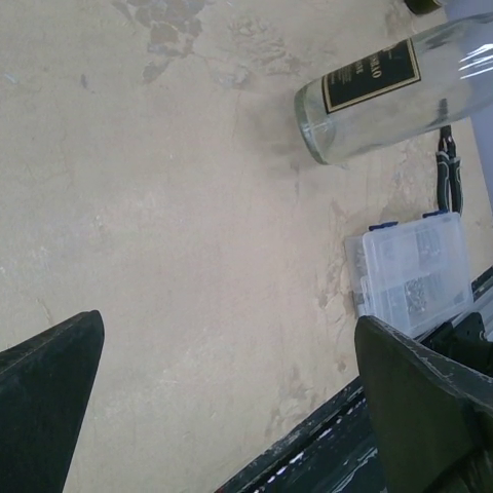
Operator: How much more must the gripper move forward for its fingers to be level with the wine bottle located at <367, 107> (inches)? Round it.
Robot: 10 in
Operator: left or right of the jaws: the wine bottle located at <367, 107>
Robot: Right
